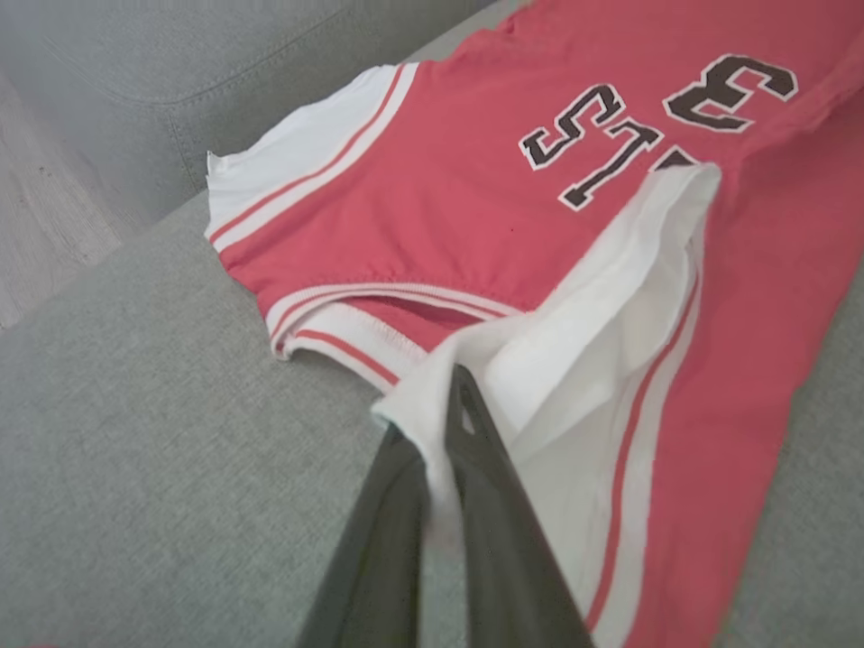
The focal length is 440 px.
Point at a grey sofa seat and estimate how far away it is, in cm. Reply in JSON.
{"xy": [164, 78], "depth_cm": 34.0}
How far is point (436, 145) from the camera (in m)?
0.223
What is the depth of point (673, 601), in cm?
13.3
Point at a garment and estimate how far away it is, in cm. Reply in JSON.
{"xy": [417, 208], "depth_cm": 20.6}
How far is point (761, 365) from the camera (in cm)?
15.8
